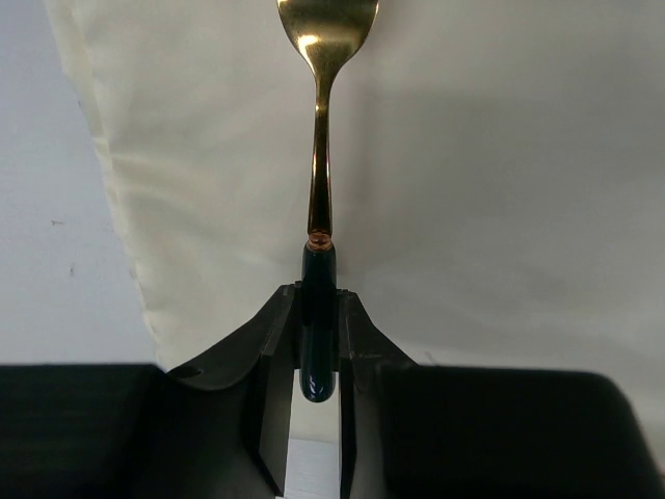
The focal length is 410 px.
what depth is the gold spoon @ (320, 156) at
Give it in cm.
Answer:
12.0 cm.
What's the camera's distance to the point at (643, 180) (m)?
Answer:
0.128 m.
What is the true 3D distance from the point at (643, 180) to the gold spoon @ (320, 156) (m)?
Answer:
0.102 m.
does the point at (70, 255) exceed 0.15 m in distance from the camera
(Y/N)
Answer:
Y.
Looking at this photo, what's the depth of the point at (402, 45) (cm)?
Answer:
11.9 cm.
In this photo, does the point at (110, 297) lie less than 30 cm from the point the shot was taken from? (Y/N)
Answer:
Y.
